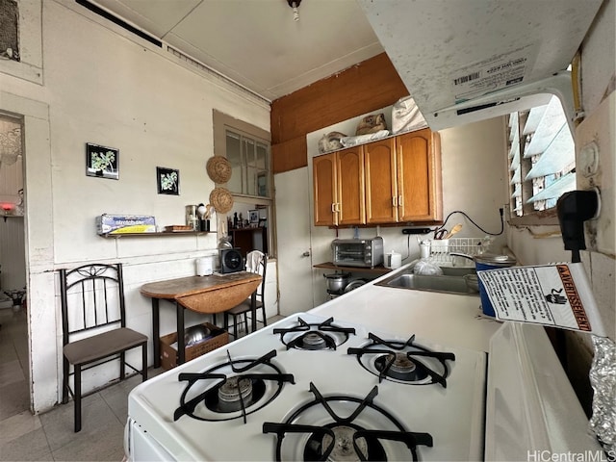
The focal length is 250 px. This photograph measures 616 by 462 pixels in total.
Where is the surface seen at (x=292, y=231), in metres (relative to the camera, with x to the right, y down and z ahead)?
(-0.24, 0.01, 3.79)

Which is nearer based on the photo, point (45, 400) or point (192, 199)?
point (45, 400)

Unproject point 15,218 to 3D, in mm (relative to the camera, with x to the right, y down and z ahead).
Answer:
(-6192, -255, 5230)

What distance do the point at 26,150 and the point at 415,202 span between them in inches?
128

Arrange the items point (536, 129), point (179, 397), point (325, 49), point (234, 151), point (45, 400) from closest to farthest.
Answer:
point (179, 397), point (536, 129), point (45, 400), point (325, 49), point (234, 151)

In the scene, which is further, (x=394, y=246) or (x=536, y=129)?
(x=394, y=246)

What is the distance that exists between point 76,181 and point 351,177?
8.48 feet

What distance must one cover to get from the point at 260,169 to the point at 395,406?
3.71 metres

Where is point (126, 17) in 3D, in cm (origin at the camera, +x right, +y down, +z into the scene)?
(-177, -208, 241)

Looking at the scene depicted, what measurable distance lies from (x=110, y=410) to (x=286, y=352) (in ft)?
6.73

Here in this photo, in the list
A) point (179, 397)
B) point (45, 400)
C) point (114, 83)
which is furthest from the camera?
point (114, 83)

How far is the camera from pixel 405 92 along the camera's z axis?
2818 mm

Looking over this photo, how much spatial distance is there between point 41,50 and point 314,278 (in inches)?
136

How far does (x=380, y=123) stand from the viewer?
276 centimetres

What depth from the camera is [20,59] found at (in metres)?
1.88

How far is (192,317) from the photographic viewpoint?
2.83m

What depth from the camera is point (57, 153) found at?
201cm

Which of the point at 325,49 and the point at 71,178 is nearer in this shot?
the point at 71,178

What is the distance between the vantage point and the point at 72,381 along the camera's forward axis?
203 centimetres

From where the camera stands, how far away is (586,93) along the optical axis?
42 cm

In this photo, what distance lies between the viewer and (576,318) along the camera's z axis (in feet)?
1.04

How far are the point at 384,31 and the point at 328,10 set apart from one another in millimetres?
2599

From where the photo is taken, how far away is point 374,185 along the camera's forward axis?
269cm
